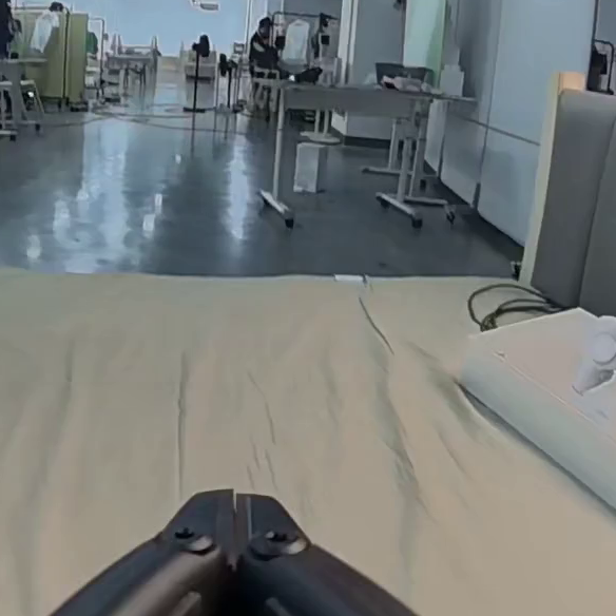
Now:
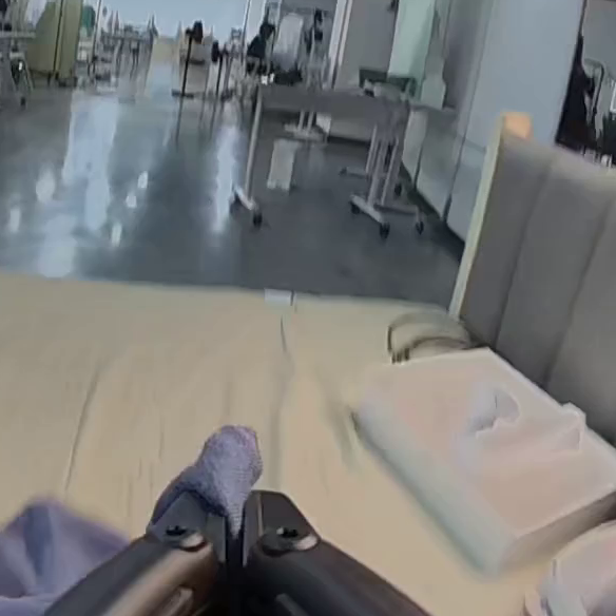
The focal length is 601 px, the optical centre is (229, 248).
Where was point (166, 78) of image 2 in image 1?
[173, 96]
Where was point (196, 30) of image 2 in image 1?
[202, 44]
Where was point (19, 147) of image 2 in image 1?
[36, 172]
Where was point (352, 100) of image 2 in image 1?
[371, 95]
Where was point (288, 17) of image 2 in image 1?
[293, 23]
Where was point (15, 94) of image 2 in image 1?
[28, 120]
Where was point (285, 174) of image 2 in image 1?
[310, 176]
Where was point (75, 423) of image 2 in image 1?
[173, 414]
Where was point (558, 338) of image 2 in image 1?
out of view
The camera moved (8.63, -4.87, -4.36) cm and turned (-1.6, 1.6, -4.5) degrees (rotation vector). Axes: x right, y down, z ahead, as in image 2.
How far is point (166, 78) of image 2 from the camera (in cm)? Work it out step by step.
In image 1: (173, 96)
Lens distortion: small
With the camera's turn undone = (173, 96) rotated by (1.6, -1.6, 4.5) degrees = (168, 73)
Disparity in y = 73 − 78 = -5 px, too small to triangulate
Depth by eye ≈ 666.3 cm
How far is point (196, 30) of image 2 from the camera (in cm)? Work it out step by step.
In image 1: (202, 44)
Lens distortion: too large to triangulate
Depth by eye ≈ 653.7 cm
